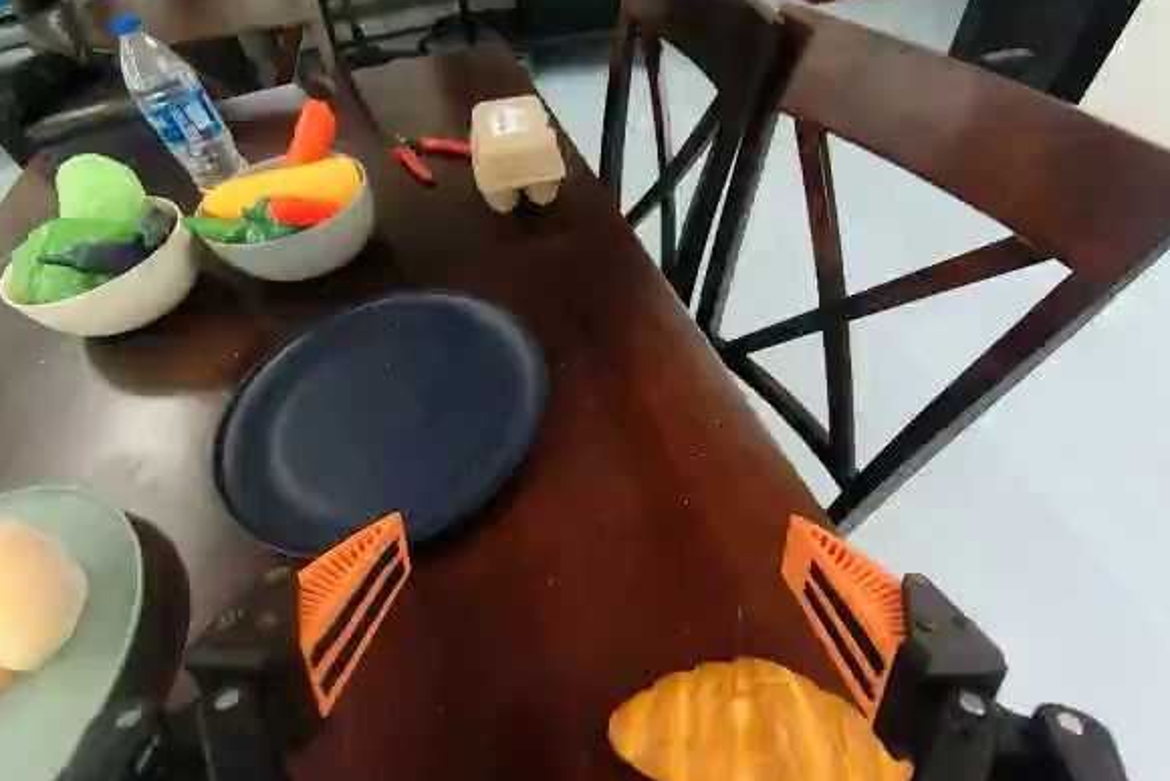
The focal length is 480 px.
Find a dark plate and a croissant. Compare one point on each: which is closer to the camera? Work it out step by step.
Dark plate: pixel (378, 418), depth ~ 37.6 cm
Croissant: pixel (755, 745), depth ~ 21.0 cm
Compare the depths: 21.0 < 37.6
Closer to the camera: croissant
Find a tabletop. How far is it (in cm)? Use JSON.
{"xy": [618, 531], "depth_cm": 31.6}
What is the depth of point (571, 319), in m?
0.434
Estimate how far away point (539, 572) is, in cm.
30.3
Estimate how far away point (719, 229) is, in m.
0.611
